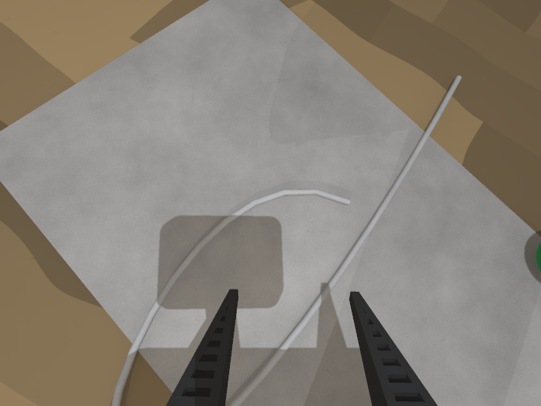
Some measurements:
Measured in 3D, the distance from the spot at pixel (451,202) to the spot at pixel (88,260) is 26 centimetres.
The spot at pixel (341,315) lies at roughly 21 centimetres from the camera.
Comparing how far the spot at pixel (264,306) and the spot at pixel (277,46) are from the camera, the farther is the spot at pixel (277,46).
